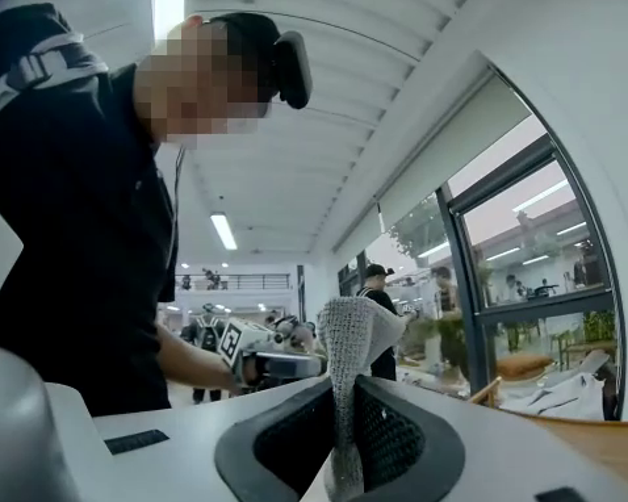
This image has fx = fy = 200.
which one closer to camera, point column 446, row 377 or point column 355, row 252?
point column 446, row 377
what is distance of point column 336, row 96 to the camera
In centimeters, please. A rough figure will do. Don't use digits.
one hundred forty-eight centimetres
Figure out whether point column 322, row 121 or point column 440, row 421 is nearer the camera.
point column 440, row 421
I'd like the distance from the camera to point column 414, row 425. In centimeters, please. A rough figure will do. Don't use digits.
five centimetres
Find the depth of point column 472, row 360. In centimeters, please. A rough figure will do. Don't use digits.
ninety-five centimetres
